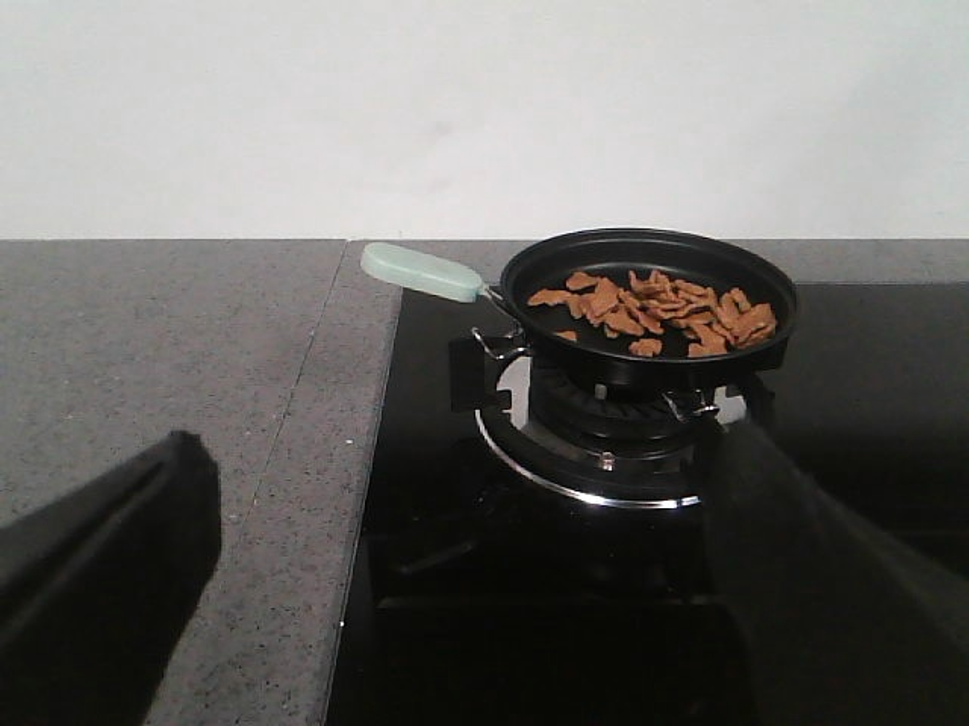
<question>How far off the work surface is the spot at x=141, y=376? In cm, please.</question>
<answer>0.0 cm</answer>
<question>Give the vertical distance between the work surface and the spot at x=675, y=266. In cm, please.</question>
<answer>7.2 cm</answer>
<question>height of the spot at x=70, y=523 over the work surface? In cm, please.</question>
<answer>23.1 cm</answer>
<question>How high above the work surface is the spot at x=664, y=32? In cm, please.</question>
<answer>18.0 cm</answer>
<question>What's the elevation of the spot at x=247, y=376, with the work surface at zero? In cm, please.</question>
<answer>0.0 cm</answer>
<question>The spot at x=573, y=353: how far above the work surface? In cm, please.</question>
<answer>8.8 cm</answer>
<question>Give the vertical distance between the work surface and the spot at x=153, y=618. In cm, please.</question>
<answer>21.4 cm</answer>
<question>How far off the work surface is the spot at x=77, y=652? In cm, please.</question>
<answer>22.3 cm</answer>
